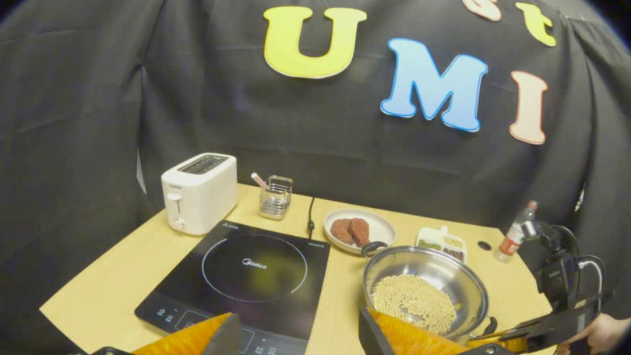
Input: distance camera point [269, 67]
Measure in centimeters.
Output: That's 71.1 centimeters.
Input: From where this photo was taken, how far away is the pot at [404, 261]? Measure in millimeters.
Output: That's 539 millimeters.
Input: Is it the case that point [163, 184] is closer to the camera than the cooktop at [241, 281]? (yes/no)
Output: no
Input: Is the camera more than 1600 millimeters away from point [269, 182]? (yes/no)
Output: no
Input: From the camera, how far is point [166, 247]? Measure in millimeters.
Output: I'd say 500 millimeters.
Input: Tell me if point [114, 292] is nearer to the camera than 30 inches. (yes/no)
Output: yes
